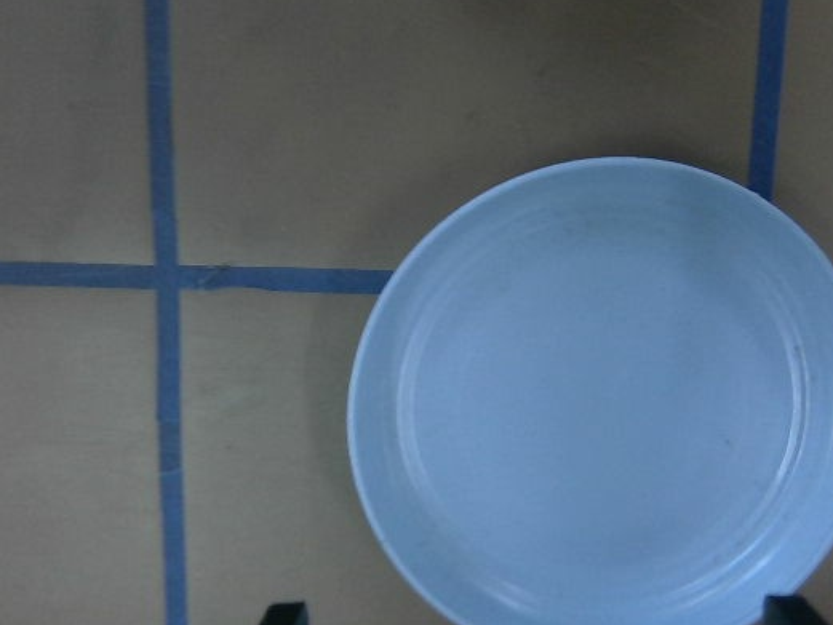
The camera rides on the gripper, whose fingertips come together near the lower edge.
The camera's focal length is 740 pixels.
From the viewpoint of this photo, the blue plate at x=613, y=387 is 0.303 m away.
Compared with the fingertips, the blue plate sits off to the side by 0.043 m right.
